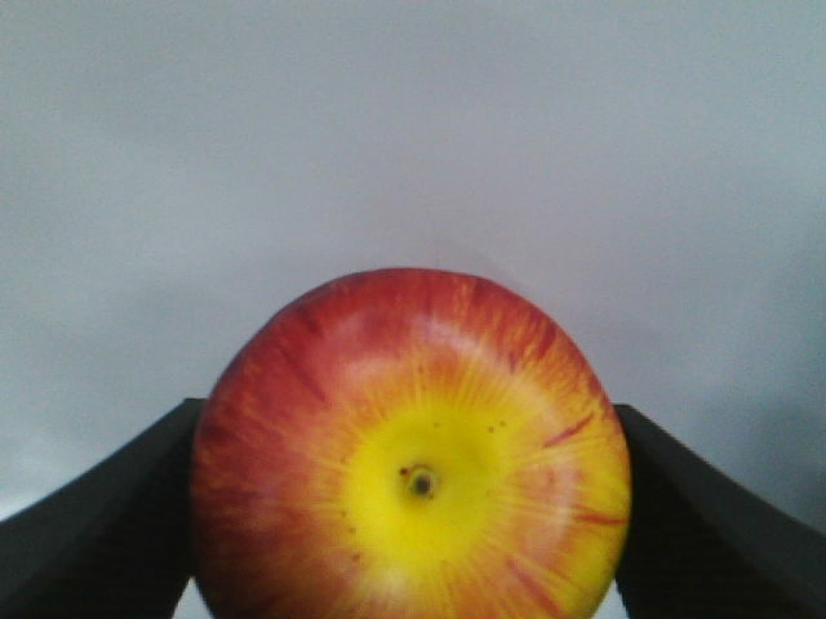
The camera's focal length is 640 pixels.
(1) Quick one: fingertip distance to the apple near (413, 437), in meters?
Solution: 0.029
